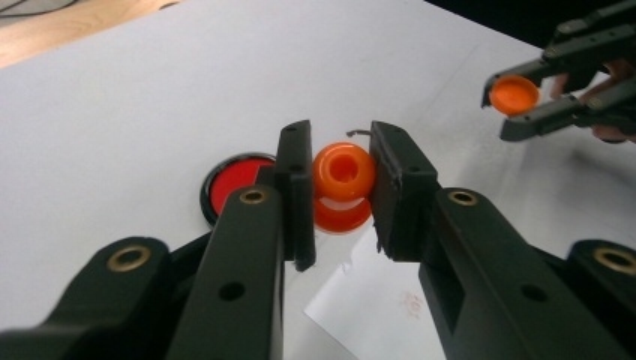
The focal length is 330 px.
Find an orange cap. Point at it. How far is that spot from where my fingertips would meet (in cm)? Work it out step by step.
Where the fingertips would meet: at (332, 166), depth ~ 10.8 cm
Orange cap: at (513, 92), depth ~ 20.4 cm
Ahead = object depth - fingertip depth = 20.4 - 10.8 = 9.6 cm
Right of the fingertips ~ 11.9 cm
Down from the fingertips ~ -5.1 cm
Distance = sqrt(ahead**2 + right**2 + down**2) = sqrt(9.6**2 + 11.9**2 + (-5.1)**2) = 16.1 cm
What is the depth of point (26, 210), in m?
0.20
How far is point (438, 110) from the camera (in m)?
0.31
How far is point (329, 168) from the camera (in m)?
0.10
